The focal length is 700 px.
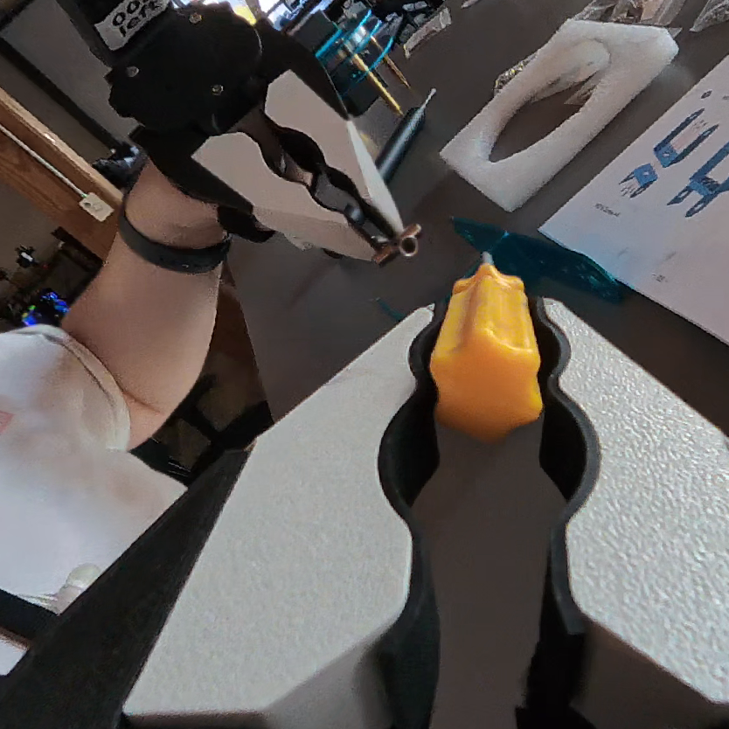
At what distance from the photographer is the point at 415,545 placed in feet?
0.264

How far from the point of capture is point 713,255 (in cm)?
21.0

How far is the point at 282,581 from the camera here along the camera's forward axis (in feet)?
0.259

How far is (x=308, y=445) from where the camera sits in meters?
0.099

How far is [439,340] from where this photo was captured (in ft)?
0.385

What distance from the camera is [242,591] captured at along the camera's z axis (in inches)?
3.10
